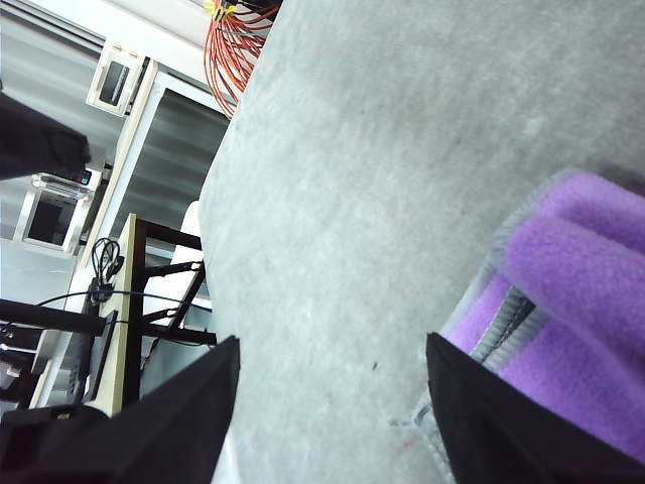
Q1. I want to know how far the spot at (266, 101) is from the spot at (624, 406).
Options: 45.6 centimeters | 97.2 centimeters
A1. 45.6 centimeters

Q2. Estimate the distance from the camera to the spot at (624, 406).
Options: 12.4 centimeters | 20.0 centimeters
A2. 12.4 centimeters

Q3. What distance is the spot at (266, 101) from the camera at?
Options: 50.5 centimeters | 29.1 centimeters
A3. 50.5 centimeters

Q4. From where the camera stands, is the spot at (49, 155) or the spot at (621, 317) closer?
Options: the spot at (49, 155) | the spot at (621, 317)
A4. the spot at (621, 317)

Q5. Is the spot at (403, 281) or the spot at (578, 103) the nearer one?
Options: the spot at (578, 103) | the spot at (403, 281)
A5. the spot at (578, 103)

